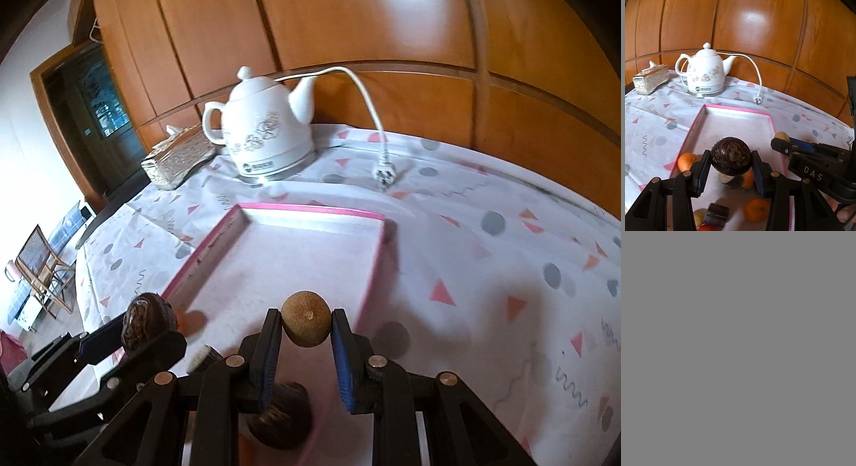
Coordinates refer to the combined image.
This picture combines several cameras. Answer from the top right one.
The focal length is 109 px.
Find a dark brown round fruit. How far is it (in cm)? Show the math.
Location: (731, 156)
Edge pixels: (710, 157), (751, 156)
Span in the image = √((751 − 710)² + (157 − 156)²) = 41 px
Real span ≈ 4.2 cm
Distance from the camera = focal length × real span / span in the image = 109 × 4.2 / 41 = 11.2 cm
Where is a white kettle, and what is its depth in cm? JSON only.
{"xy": [705, 71], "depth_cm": 32.0}
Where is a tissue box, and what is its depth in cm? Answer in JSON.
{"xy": [650, 80], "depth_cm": 35.4}
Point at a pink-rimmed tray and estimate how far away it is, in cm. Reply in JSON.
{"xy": [703, 113], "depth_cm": 28.3}
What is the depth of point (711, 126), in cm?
26.4
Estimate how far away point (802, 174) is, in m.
0.07
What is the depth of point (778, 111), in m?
0.34
